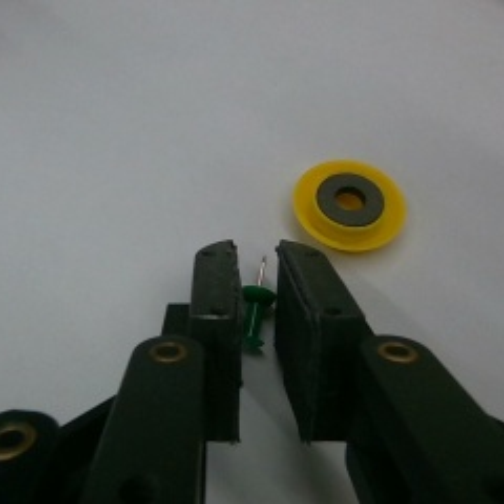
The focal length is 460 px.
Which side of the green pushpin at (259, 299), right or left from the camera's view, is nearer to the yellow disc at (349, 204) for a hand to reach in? right
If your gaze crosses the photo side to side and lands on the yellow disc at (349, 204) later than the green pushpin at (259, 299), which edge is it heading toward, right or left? right
